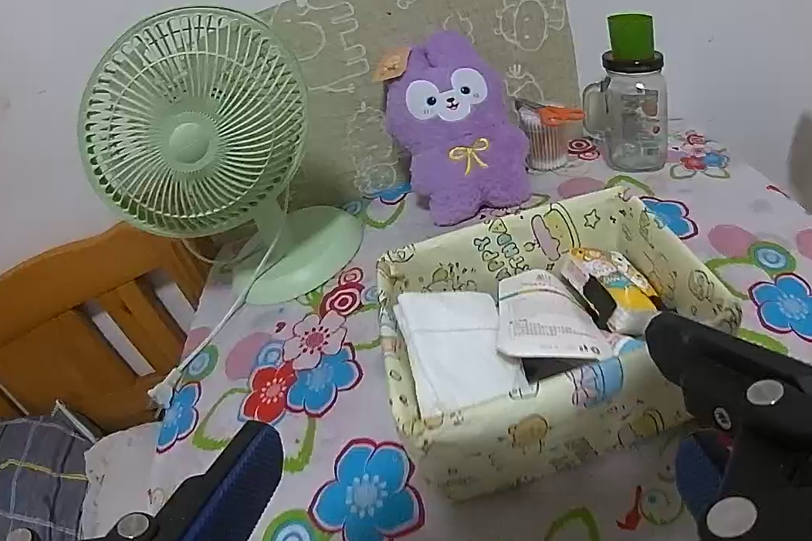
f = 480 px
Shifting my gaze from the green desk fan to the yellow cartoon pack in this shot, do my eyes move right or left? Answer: right
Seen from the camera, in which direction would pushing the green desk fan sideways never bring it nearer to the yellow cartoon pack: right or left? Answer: left
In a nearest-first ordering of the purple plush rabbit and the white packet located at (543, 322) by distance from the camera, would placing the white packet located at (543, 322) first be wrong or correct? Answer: correct
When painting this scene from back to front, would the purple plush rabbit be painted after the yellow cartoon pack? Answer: no
